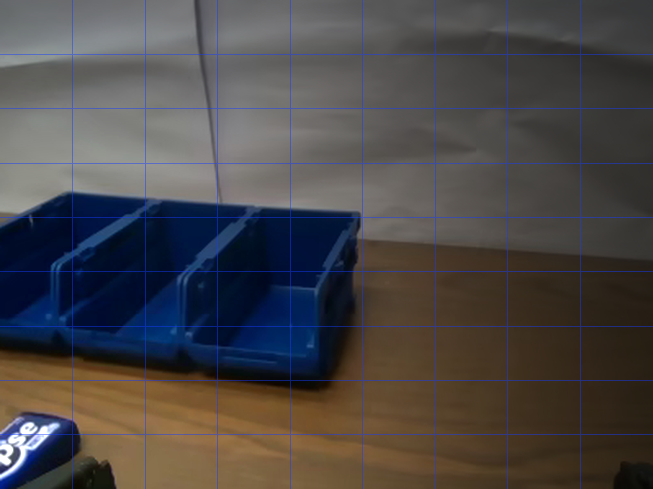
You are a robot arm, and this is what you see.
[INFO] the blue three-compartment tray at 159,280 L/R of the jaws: Left.
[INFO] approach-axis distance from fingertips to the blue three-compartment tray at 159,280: 36.7 centimeters.
